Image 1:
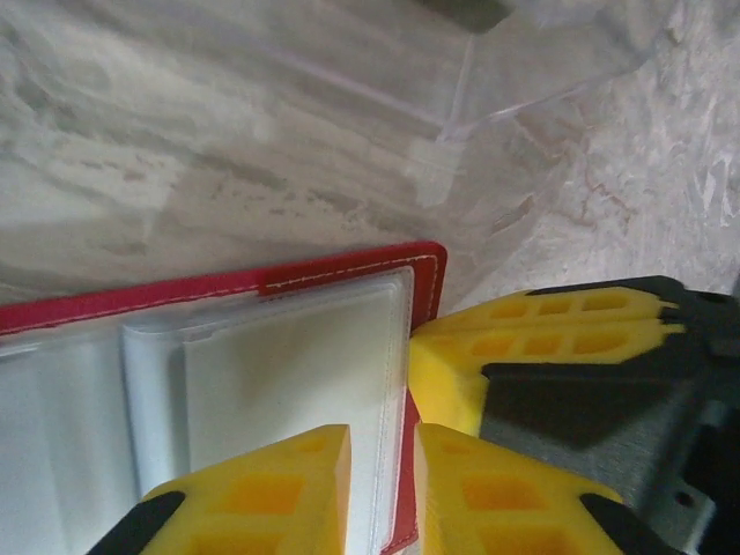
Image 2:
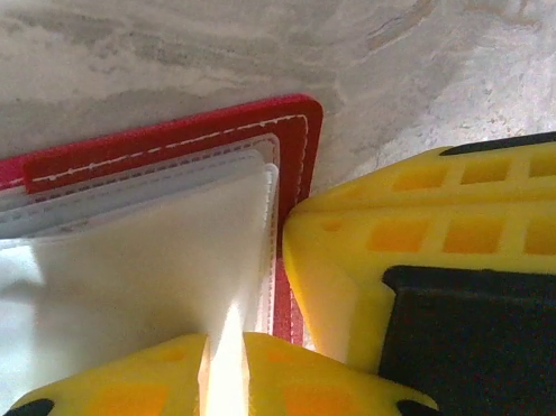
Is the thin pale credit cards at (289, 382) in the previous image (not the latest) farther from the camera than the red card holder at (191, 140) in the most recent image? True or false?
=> True.
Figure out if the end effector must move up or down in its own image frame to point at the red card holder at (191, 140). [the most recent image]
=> Up.
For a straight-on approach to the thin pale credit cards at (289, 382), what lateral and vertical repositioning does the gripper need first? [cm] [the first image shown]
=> 2.0 centimetres left / 0.8 centimetres up.
